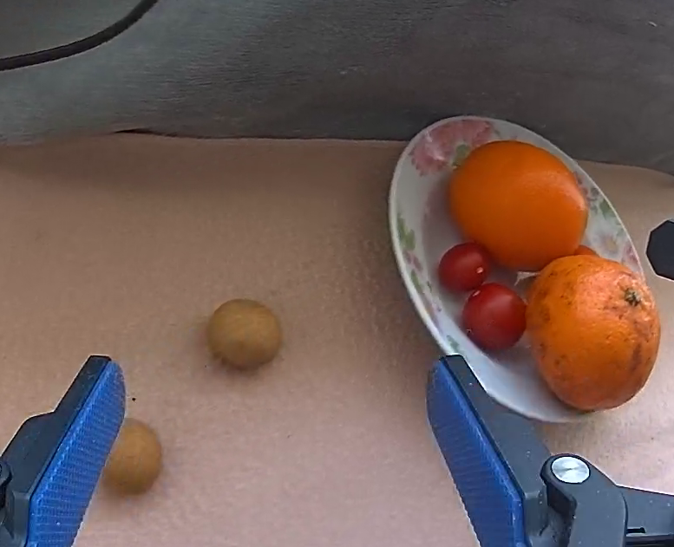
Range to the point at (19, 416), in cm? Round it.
17 centimetres

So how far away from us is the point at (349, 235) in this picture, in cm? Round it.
26 centimetres

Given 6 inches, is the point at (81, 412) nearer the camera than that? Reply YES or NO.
YES

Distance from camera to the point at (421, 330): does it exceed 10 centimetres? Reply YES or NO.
YES

